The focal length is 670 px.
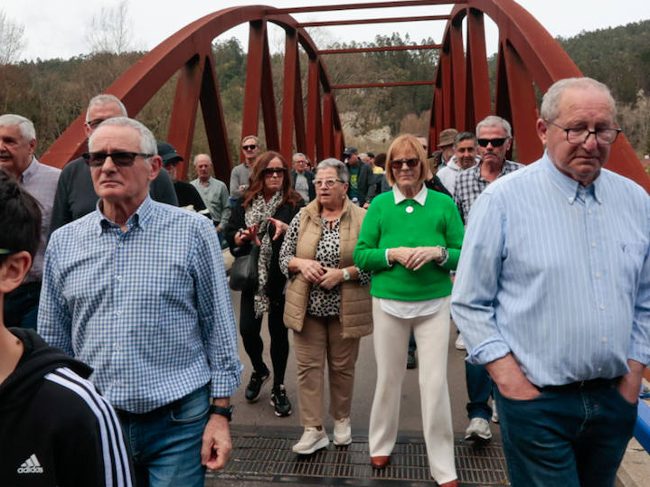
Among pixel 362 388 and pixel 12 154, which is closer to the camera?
pixel 12 154

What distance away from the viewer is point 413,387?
4827 mm

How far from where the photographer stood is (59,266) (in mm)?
2033

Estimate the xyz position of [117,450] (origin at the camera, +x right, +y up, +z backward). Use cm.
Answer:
(-38, -37, -123)

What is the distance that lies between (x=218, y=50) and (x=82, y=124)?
7458 centimetres

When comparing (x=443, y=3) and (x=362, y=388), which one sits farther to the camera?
(x=443, y=3)

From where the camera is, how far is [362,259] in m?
3.49

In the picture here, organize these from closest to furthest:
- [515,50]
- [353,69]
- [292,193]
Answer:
[292,193] → [515,50] → [353,69]

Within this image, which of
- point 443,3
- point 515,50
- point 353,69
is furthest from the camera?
point 353,69

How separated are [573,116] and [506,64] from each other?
20.6 feet

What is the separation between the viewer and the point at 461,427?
13.6ft

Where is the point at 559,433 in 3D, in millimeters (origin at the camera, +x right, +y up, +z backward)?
(644, -520, -1891)

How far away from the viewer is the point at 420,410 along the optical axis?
4328 mm

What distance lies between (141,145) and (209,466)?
977mm

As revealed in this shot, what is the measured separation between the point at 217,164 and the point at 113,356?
7.82 metres

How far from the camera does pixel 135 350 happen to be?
6.29 feet

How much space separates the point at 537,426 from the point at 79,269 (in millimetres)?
1392

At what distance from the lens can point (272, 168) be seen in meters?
4.63

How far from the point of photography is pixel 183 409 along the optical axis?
2.00 metres

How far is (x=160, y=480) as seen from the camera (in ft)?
6.40

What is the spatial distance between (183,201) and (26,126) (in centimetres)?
103

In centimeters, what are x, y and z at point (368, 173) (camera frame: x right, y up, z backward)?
(64, 106, -993)

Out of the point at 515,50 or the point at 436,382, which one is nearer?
the point at 436,382
